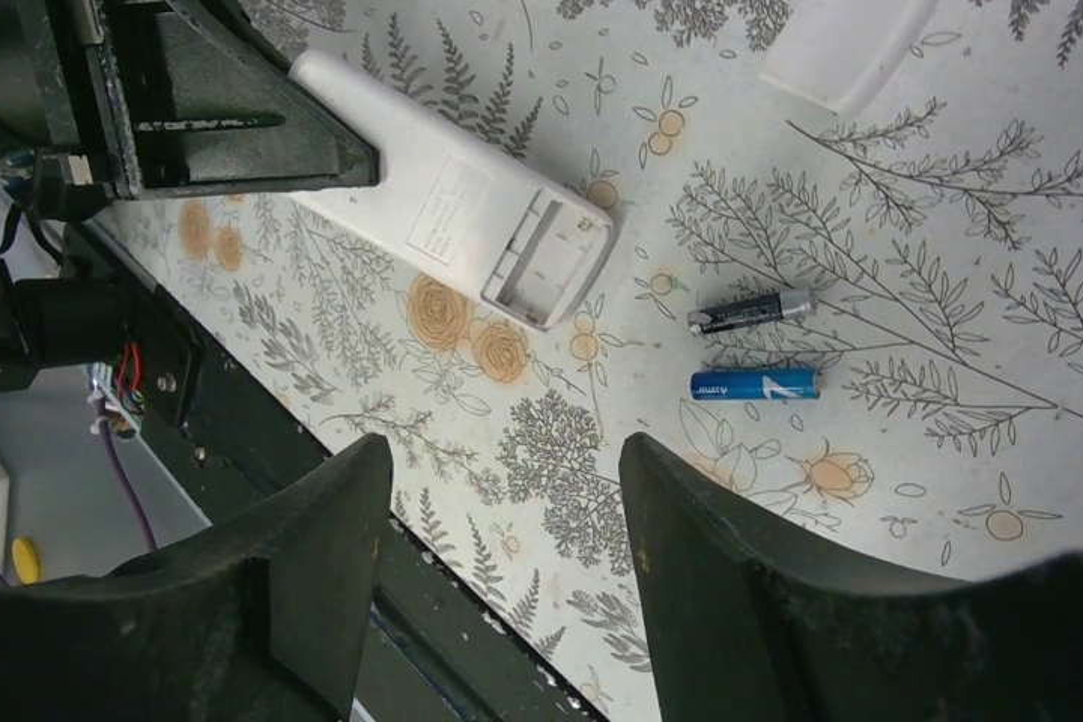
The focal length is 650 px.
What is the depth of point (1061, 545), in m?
0.19
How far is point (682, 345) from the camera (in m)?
0.24
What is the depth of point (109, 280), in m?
0.47
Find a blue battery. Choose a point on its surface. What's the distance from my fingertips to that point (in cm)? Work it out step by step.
Where the fingertips would meet: pixel (505, 448), depth ≈ 14.9 cm
Blue battery: pixel (775, 382), depth ≈ 21.8 cm
Forward = object depth - fingertip depth = 21.8 - 14.9 = 6.9 cm
Right of the fingertips ≈ 9.1 cm
Down from the fingertips ≈ -1.3 cm
Straight-line distance = √(forward² + right² + down²) = √(6.9² + 9.1² + (-1.3)²) = 11.5 cm
